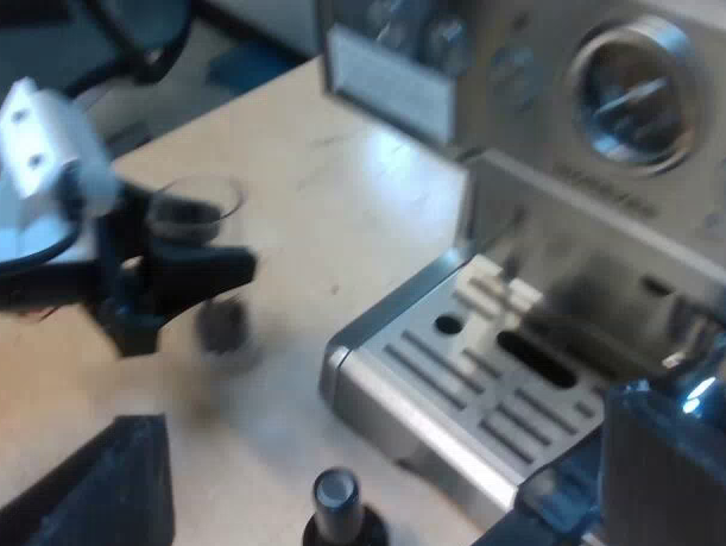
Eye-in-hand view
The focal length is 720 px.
### Distance of the drip tray at (459, 371) from the lens (millimeters)? It may not be in the frame, in which case answer 'skip'.
437 mm

### Estimate how far from the lens point (297, 188) is. Measure in millimeters.
661 mm

